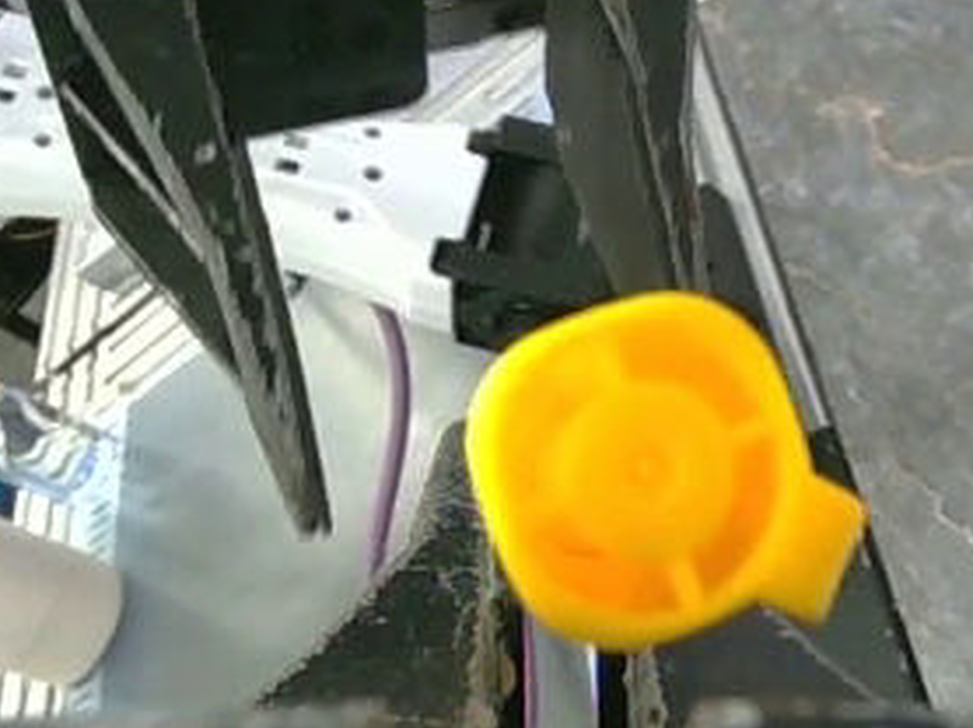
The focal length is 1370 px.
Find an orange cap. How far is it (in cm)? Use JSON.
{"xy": [645, 467], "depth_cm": 7.9}
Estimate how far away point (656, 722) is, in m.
0.085
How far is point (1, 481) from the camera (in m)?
0.888
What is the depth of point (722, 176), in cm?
63.8
